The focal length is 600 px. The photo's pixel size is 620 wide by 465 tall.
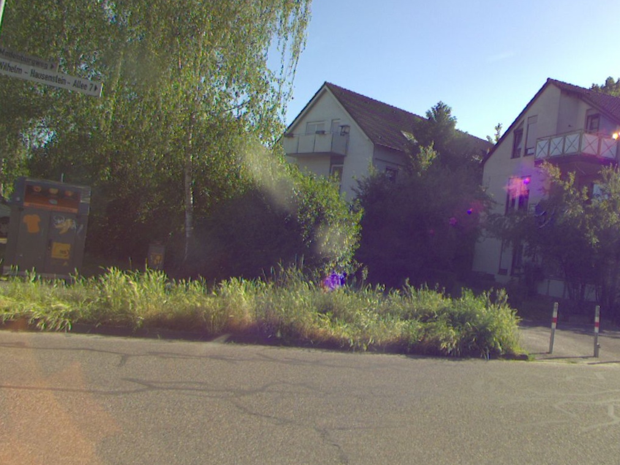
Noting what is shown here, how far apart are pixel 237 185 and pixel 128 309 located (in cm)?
690

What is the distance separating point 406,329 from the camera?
10180 millimetres

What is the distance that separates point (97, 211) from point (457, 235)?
10407mm

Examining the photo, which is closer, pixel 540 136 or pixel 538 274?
pixel 538 274

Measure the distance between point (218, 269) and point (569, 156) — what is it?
59.2ft

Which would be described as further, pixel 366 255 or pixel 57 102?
pixel 366 255

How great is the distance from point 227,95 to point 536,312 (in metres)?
11.9

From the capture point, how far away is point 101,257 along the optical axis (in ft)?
56.9

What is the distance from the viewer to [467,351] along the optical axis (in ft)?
32.1

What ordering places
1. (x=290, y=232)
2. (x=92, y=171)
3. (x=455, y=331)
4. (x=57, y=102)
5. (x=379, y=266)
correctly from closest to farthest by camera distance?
(x=455, y=331)
(x=290, y=232)
(x=57, y=102)
(x=92, y=171)
(x=379, y=266)

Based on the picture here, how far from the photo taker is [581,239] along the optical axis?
18.3 metres

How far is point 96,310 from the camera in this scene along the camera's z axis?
29.4ft

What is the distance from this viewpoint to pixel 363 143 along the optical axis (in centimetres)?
3528

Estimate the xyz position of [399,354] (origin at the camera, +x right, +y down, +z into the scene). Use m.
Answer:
(1.40, 1.84, 9.38)

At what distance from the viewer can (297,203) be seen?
45.4ft

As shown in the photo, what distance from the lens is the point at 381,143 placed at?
34.8 metres

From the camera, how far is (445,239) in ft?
63.6

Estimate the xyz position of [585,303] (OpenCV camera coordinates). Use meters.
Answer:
(9.44, 2.35, 19.56)

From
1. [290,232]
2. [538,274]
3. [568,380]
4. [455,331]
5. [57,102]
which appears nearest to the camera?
[568,380]

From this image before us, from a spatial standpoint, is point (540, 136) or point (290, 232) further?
point (540, 136)

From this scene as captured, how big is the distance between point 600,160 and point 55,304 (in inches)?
794

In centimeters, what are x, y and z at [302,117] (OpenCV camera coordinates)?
(-38, -716, 4014)

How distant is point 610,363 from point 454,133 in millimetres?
23522
